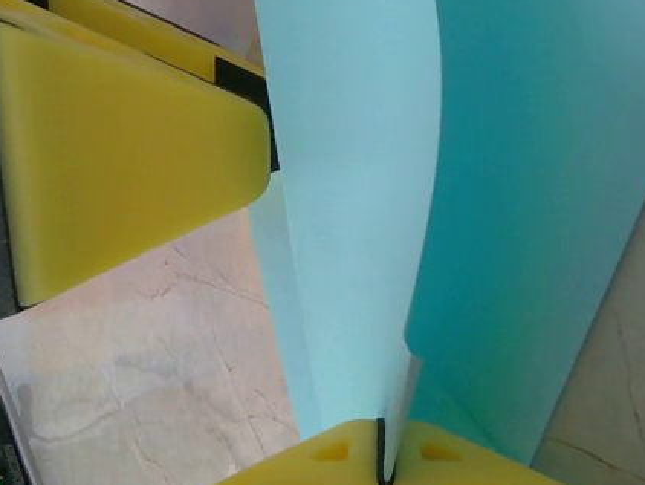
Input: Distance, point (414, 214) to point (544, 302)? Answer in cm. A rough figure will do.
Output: 3 centimetres
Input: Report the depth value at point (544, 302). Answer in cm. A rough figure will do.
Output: 9 centimetres
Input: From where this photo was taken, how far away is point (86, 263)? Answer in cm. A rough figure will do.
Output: 8 centimetres
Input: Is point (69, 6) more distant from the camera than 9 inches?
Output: no
